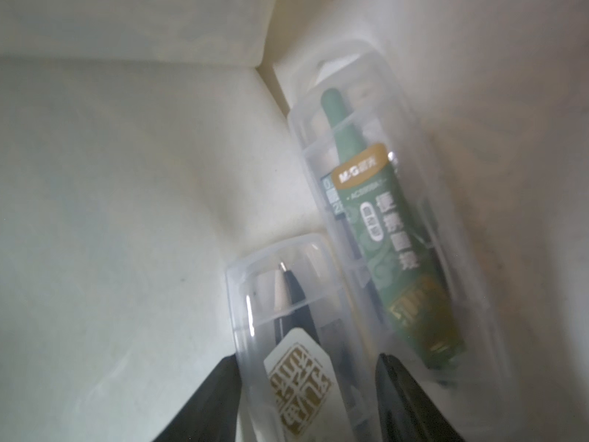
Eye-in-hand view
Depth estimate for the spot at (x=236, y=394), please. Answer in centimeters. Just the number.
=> 8.8
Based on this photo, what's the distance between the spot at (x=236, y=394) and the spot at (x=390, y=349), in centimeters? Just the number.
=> 7.1
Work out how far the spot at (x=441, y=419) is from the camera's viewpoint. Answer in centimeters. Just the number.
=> 6.1
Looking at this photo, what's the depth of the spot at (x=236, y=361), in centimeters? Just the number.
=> 9.2
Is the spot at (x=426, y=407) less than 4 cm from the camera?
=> no
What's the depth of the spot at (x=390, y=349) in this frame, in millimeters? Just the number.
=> 113
